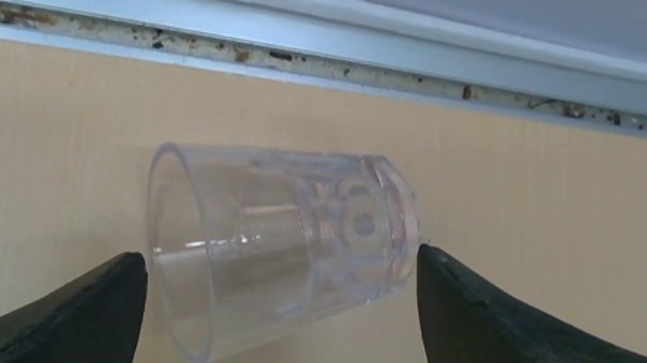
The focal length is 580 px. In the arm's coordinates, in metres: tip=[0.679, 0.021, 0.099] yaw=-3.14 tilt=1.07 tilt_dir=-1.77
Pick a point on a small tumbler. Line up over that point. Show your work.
Small tumbler: at (272, 242)
Spot straight below the gripper: (243, 266)
Offset right in the picture ≈ 0.010 m
Offset up in the picture ≈ 0.008 m
Picture right, in the arm's axes = (cos(yaw), sin(yaw)) = (cos(-3.14), sin(-3.14)) = (-1.000, -0.002)
Picture up, in the arm's axes = (-sin(yaw), cos(yaw)) = (0.002, -1.000)
Move = offset right × picture right + offset up × picture up = 0.010 × (-1.000, -0.002) + 0.008 × (0.002, -1.000) = (-0.010, -0.008) m
Target = tip + move = (0.679, 0.021) + (-0.010, -0.008) = (0.669, 0.013) m
Distance to move = √((-0.010)² + (-0.008)²) = 0.013 m
Already lined up (within 0.02 m)? 0.013 < 0.02, so yes
